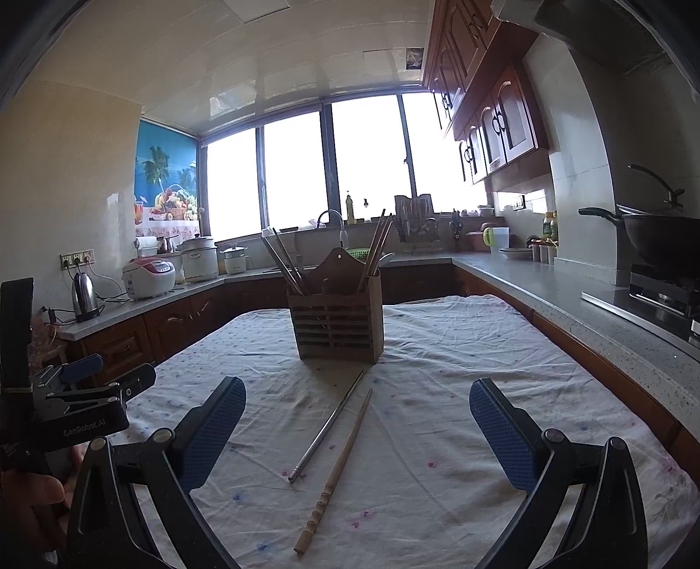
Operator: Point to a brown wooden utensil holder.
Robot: (x=337, y=326)
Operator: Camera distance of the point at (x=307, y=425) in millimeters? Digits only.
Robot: 288
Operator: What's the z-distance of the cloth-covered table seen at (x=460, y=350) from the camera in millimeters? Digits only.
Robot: 431
